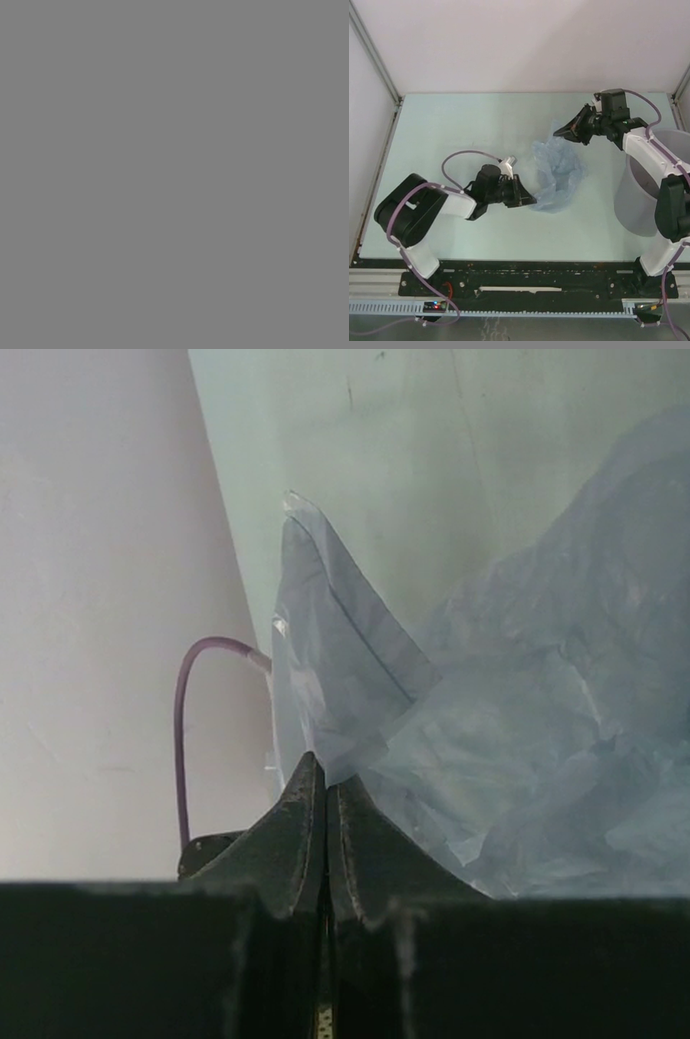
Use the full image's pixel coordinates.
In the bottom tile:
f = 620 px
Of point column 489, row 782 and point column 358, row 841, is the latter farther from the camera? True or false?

False.

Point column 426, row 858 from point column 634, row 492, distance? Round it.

0.22 m.

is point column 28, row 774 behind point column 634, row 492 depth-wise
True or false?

True.

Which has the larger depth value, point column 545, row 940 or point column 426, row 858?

Point column 426, row 858.

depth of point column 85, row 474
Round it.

0.70 m.

